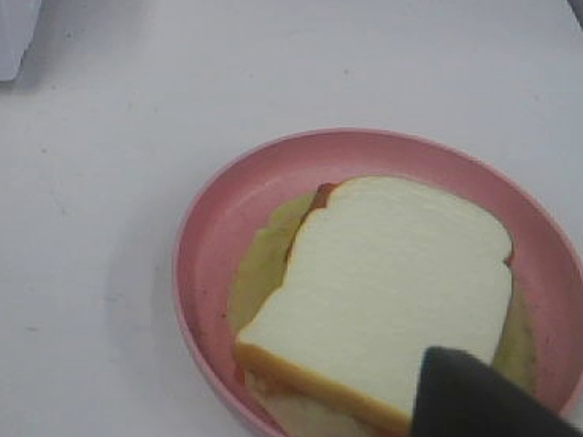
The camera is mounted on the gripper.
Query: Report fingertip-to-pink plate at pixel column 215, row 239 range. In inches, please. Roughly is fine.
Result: 12
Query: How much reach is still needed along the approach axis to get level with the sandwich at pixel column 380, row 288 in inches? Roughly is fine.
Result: 9
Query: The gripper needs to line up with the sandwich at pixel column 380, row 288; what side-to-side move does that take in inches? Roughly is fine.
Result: right 4
